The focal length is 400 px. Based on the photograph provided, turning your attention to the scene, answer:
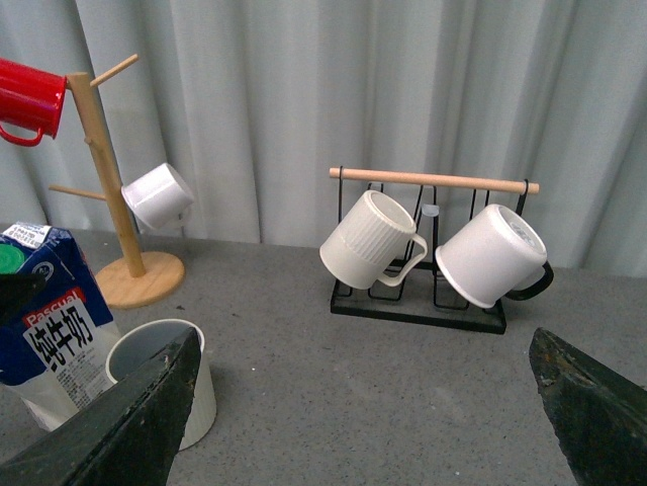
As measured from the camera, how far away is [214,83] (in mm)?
549

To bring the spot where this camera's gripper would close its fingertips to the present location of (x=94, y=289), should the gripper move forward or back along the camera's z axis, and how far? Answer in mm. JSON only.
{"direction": "forward", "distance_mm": 228}

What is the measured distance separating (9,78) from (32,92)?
0.068 feet

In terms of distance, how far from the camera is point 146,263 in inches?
24.60

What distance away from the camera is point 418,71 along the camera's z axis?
52.6 cm

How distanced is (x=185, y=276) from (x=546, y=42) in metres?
0.588

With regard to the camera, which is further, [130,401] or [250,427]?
[250,427]

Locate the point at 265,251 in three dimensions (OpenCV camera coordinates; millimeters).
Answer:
(-99, 6, 676)

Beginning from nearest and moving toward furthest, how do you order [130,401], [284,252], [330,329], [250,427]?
[130,401], [250,427], [330,329], [284,252]

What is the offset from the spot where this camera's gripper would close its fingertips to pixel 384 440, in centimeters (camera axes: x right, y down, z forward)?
(4.9, 16.0, 28.0)

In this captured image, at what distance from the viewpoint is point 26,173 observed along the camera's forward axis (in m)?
0.702

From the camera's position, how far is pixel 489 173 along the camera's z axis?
1.953 feet

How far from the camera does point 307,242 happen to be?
2.261 feet

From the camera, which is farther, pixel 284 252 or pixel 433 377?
pixel 284 252

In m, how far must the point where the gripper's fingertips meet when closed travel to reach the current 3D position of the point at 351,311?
0.439

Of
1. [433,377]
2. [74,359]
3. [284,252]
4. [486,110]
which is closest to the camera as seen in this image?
[74,359]

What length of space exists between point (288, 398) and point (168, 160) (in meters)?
0.444

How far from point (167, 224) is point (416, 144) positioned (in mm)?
368

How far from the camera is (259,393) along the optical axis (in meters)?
0.428

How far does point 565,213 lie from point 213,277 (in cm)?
54.6

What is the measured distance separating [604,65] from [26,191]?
36.39 inches

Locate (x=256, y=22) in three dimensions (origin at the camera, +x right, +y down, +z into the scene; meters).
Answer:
(-0.089, -0.295, 0.524)

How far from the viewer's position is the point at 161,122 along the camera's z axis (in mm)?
626

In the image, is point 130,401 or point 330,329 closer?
point 130,401

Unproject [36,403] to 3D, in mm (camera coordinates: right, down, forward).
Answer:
(-230, 124, 318)

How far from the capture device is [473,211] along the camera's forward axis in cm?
54.3

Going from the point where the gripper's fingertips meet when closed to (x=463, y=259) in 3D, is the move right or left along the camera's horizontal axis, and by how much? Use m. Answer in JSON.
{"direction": "right", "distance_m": 0.148}
